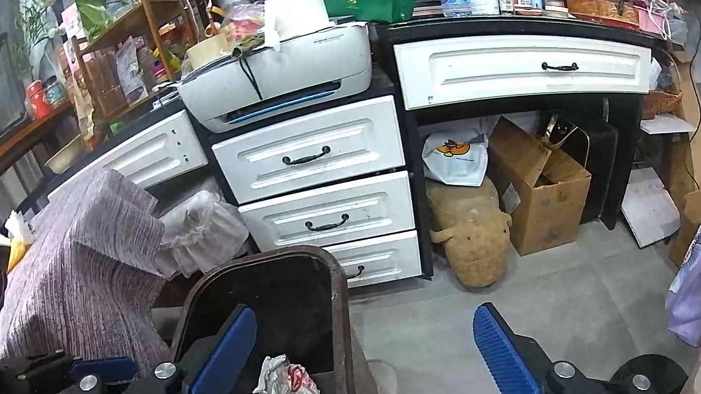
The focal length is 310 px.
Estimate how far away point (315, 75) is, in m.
0.53
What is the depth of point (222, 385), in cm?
7.8
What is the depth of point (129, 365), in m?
0.16
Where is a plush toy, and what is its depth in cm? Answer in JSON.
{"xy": [471, 222], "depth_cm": 81.4}
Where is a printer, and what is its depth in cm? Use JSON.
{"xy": [230, 92], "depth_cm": 53.4}
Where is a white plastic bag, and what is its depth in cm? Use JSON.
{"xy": [289, 393], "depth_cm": 43.8}
